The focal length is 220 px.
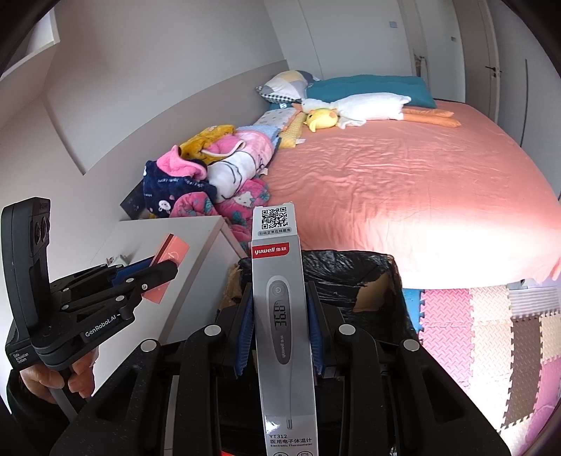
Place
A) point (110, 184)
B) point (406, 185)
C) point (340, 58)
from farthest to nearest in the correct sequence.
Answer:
1. point (340, 58)
2. point (406, 185)
3. point (110, 184)

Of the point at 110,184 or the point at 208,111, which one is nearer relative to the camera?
the point at 110,184

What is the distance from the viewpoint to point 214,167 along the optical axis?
2.463 ft

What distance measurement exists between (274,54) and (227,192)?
80.96 inches

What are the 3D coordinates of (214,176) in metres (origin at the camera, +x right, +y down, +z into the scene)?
(-0.236, -0.212, 0.721)

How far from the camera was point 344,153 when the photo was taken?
0.976 m

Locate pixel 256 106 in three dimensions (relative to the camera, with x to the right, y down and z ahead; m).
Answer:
(-0.188, -1.020, 1.469)

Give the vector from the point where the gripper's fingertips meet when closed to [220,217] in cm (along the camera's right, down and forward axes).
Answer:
(-12.1, -7.4, 29.1)

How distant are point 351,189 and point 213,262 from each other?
61.3 centimetres

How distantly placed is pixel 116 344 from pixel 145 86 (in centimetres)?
94.3

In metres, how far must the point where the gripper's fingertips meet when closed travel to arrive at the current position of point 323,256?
0.288

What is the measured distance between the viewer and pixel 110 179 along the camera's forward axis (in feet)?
1.857

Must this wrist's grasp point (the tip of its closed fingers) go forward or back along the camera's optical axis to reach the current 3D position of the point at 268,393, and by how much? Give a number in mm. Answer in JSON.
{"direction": "back", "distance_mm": 44}

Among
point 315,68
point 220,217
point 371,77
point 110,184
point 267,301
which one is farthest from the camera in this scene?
point 315,68

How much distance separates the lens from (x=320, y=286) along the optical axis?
1.444ft

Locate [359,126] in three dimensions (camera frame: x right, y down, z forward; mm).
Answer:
(489, -683, 1150)

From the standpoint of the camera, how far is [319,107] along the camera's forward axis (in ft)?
4.157

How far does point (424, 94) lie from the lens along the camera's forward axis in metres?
1.103

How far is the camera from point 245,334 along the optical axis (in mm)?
82

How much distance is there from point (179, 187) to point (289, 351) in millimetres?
638

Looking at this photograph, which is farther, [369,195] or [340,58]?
[340,58]

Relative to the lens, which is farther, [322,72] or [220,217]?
[322,72]

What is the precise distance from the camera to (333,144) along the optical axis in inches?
41.78

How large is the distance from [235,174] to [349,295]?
0.598 meters

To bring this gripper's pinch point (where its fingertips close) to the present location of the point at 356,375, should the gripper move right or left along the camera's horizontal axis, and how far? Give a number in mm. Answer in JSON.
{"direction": "right", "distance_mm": 22}

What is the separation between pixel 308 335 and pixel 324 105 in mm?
1528

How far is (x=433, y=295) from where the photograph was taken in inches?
32.53
